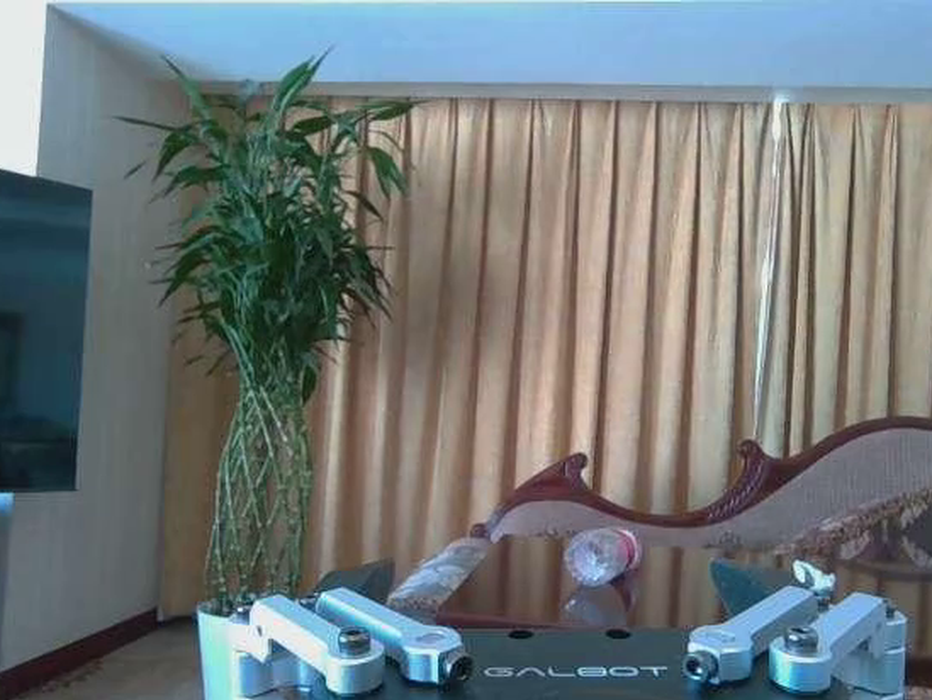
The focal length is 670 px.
The width across the bottle at (598,556) works out to 0.060 metres.
